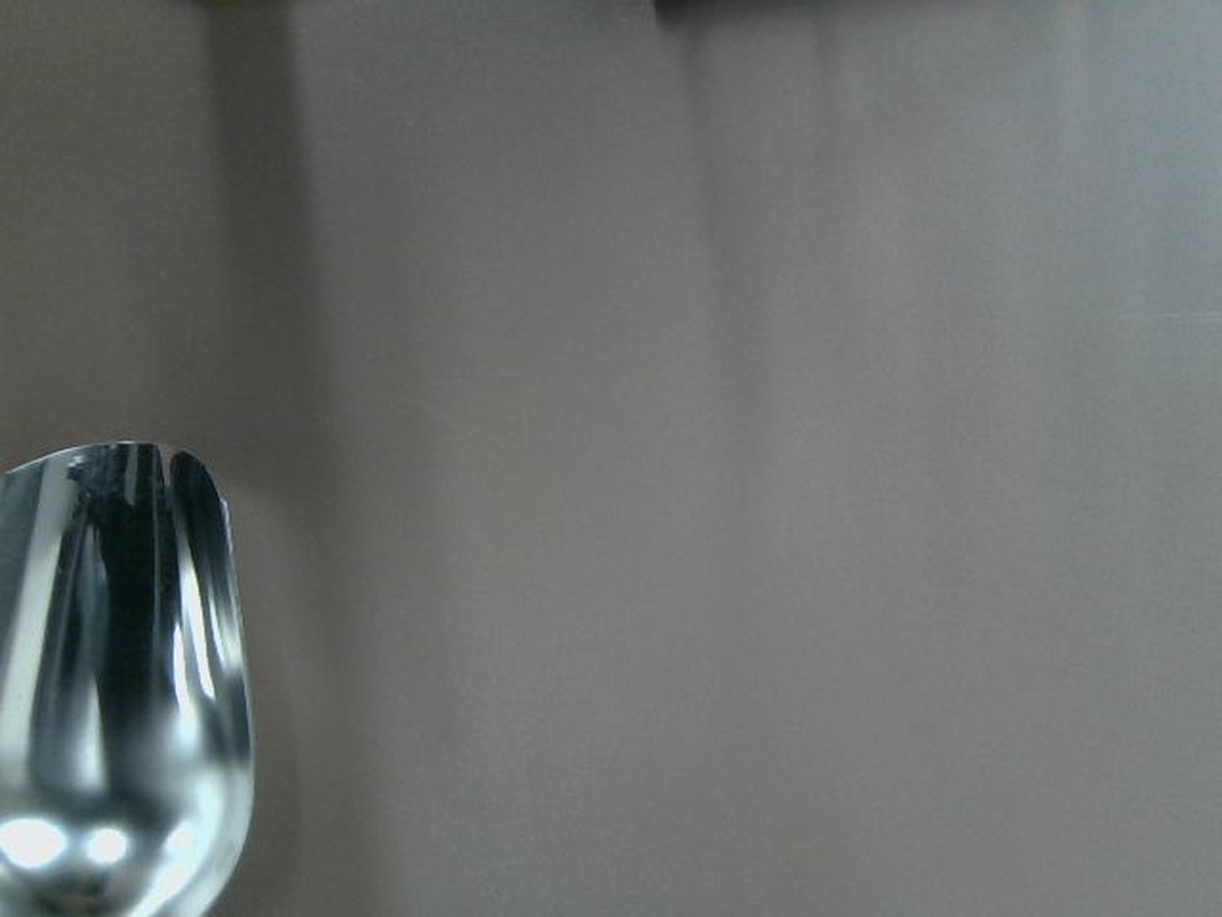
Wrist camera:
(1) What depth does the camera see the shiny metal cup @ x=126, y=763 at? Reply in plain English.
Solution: The shiny metal cup @ x=126, y=763 sits 24.9 cm from the camera.
